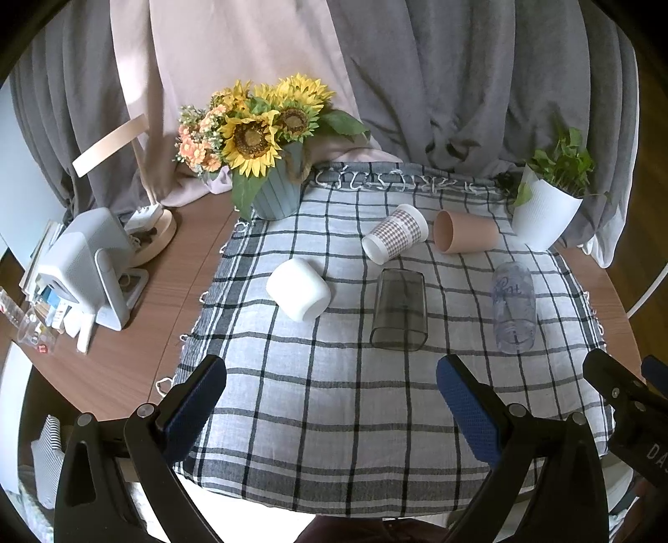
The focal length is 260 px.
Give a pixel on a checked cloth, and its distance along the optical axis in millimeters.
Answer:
(334, 396), 280 millimeters

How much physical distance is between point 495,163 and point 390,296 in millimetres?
467

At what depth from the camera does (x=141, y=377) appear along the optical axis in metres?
0.298

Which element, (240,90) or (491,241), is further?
(491,241)

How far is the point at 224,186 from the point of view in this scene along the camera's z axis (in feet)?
1.952

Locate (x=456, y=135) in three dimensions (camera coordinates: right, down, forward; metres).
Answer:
(0.269, -0.316, 0.436)

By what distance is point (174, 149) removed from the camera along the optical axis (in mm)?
519

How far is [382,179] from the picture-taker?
53.4cm

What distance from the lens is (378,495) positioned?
0.659ft

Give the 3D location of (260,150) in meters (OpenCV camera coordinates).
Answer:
(-0.097, -0.182, 0.310)

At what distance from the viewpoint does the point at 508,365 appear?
0.911 feet

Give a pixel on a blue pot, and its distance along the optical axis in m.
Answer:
(273, 183), 0.419 m

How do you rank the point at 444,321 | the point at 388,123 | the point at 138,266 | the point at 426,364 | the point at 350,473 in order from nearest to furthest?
the point at 350,473 → the point at 426,364 → the point at 444,321 → the point at 138,266 → the point at 388,123

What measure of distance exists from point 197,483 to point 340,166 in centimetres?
62.8

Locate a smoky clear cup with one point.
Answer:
(399, 309)

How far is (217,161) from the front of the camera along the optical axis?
1.018ft

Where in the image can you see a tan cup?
[464,232]

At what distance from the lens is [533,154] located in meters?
0.412

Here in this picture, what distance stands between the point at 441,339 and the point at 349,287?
15.4cm

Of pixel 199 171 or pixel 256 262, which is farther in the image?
pixel 256 262

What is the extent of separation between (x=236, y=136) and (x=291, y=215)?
0.224m

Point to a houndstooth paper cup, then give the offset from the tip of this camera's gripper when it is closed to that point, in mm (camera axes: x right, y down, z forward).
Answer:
(394, 233), offset (95, -109, 240)

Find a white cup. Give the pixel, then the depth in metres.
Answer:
[298,289], 0.311 metres
